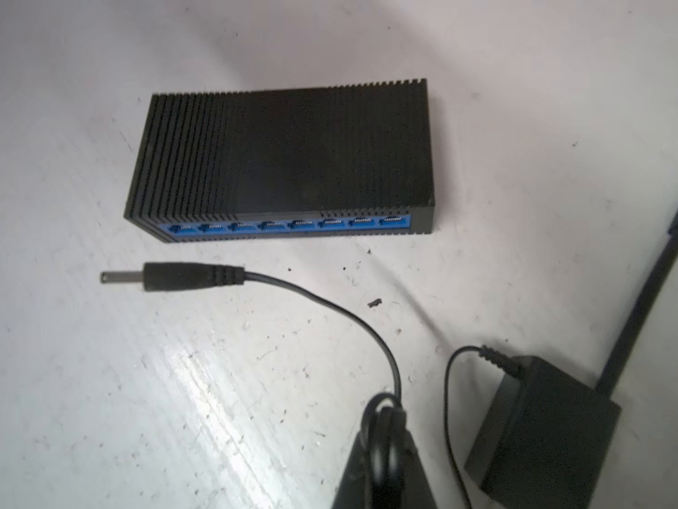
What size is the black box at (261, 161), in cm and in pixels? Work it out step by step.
Physical size ≈ 13.8 cm
Opposite edges: (136, 166), (431, 156)
Size in the image = √((431 − 136)² + (166 − 156)²) = 295 px
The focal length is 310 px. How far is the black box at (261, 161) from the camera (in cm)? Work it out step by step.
Depth = focal length × physical size / size in the image = 310 × 13.8 / 295 = 14.5 cm
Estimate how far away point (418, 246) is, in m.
0.156
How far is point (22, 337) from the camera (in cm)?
15.2
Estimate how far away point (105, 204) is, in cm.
17.1
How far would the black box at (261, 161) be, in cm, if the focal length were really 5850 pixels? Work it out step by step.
Depth = focal length × physical size / size in the image = 5850 × 13.8 / 295 = 273.7 cm
